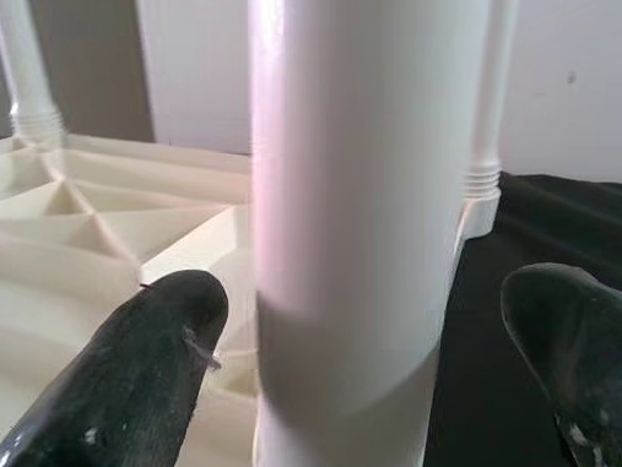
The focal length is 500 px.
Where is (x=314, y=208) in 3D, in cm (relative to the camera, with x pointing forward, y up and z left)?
(7.1, 0.4, -0.1)

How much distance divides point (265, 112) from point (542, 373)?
6.4cm

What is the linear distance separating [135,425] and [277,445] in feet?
0.106

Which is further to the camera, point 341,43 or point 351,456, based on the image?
point 351,456

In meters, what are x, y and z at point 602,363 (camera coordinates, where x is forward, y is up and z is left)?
(0.068, -0.018, -0.042)

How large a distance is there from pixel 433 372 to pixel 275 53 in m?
0.061

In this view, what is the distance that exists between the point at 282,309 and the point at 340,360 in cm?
1.2

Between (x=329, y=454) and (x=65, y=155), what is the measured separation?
19.62 inches

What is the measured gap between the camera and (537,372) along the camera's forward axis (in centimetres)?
8.6

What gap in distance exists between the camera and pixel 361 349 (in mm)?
77

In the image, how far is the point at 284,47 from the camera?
66 mm

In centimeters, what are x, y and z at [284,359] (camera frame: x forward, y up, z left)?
(8.1, -2.1, 0.4)

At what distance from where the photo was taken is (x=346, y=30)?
0.061m

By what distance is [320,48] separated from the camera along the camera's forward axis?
0.206 ft

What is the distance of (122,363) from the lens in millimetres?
68

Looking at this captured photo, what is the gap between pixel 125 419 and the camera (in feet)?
0.207

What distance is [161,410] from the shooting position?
71 mm

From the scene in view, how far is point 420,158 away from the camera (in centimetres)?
6.8
